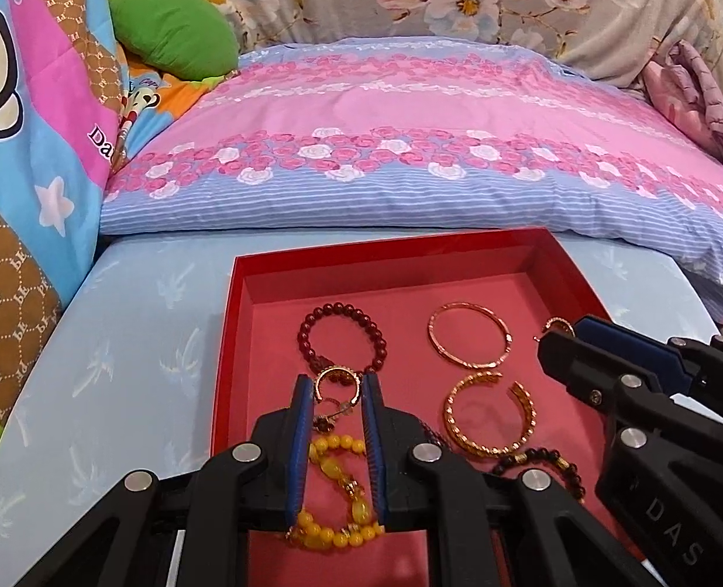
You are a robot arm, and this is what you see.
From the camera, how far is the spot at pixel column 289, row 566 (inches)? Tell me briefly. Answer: 5.7 inches, roughly.
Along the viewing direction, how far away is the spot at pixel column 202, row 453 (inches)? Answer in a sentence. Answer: The spot at pixel column 202, row 453 sits about 7.5 inches away.
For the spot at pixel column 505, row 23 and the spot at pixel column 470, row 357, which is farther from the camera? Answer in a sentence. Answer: The spot at pixel column 505, row 23, it's more distant.
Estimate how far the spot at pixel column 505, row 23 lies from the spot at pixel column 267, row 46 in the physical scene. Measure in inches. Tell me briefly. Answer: Somewhere around 27.4 inches.
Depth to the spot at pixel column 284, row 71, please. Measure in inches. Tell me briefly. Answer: Somewhere near 25.9 inches.
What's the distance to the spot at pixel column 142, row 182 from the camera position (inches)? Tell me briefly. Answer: Approximately 13.9 inches.
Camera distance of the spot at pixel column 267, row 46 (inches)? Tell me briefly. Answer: Maybe 32.6 inches.
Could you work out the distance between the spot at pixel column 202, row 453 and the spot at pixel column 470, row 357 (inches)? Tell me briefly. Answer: Looks like 7.3 inches.
